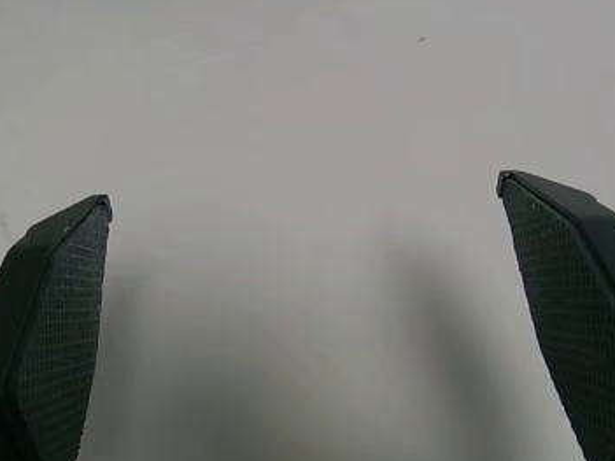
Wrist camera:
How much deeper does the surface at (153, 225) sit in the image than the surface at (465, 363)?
3.3 centimetres
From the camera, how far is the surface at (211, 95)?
22.9 centimetres
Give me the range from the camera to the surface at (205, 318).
16.8 centimetres
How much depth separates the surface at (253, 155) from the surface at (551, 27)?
3.6 centimetres
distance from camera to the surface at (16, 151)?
21.4 centimetres
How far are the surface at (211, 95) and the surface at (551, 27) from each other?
12.3 centimetres
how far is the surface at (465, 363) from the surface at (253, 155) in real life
8.9 centimetres
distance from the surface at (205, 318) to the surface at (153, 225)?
3.6 centimetres
